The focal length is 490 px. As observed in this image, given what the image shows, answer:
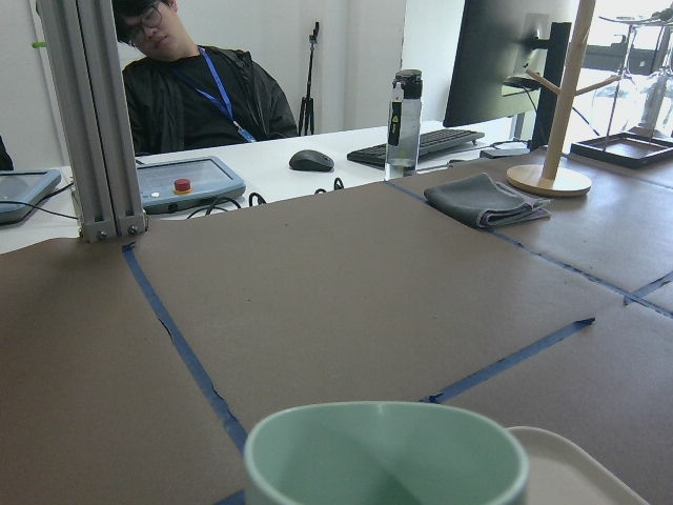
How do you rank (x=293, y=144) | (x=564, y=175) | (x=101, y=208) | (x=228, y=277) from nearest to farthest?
1. (x=228, y=277)
2. (x=101, y=208)
3. (x=564, y=175)
4. (x=293, y=144)

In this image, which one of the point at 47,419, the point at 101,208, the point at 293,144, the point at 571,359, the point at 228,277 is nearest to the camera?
the point at 47,419

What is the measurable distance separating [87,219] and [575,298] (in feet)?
1.67

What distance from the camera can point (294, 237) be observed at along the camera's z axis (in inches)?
22.84

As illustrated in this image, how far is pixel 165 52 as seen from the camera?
1460 millimetres

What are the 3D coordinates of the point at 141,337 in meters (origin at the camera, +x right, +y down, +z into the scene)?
(-0.160, 0.067, 0.399)

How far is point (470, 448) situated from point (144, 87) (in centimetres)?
150.2

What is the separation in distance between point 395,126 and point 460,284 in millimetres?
588

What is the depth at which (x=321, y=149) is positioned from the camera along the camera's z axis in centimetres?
132.5

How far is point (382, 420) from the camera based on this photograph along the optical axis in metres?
0.17

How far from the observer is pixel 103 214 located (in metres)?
0.53

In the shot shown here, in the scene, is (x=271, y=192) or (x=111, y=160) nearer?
(x=111, y=160)

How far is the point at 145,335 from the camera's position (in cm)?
40.1

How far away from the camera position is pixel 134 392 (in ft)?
1.12

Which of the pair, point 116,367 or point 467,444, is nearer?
point 467,444

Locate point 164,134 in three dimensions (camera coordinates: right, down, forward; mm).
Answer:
(-494, -347, 1401)

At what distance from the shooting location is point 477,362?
382 millimetres

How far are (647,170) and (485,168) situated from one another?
0.30 m

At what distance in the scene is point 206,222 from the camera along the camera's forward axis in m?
0.61

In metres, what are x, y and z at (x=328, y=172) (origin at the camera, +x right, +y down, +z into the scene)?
(-0.020, -0.195, 1.146)

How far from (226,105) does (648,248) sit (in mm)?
1237

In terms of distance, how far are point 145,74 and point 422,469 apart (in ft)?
5.03

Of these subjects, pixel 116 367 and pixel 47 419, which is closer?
pixel 47 419
